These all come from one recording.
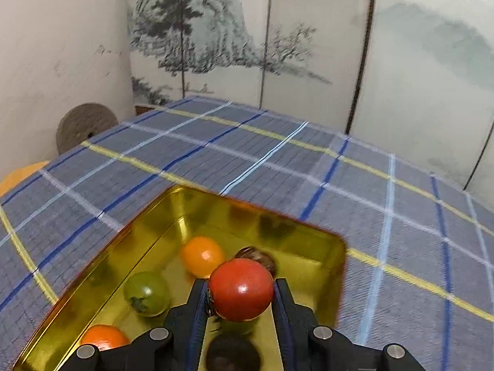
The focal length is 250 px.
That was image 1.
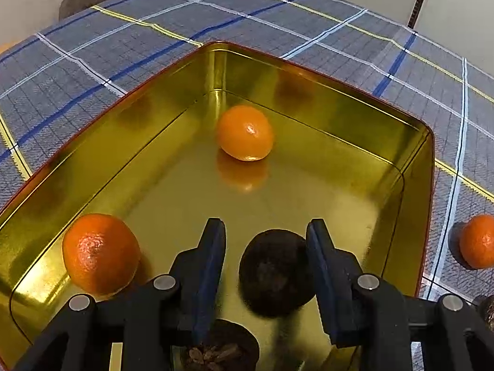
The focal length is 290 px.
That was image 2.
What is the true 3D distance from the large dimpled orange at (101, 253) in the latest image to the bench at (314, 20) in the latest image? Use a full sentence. Going straight from the large dimpled orange at (101, 253) in the latest image to the bench at (314, 20) in the latest image covers 402 mm.
